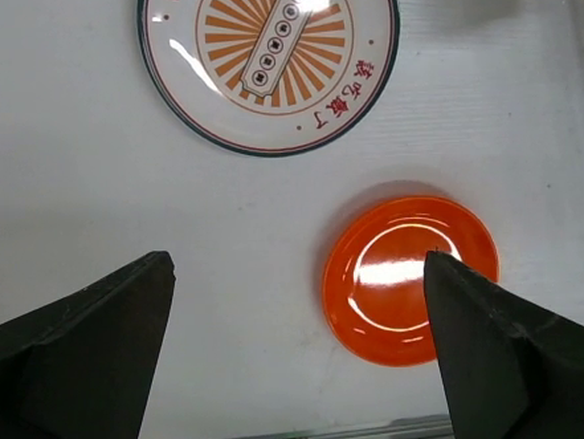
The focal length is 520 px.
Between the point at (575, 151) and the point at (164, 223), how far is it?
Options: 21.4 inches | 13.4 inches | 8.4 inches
13.4 inches
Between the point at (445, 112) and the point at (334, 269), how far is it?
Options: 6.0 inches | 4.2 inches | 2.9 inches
6.0 inches
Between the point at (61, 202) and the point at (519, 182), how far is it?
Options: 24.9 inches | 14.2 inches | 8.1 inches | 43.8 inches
14.2 inches
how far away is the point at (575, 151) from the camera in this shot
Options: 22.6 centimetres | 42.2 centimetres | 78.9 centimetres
42.2 centimetres
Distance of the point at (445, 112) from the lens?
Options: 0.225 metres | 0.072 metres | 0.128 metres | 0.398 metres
0.398 metres
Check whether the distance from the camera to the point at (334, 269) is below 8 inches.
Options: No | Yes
No
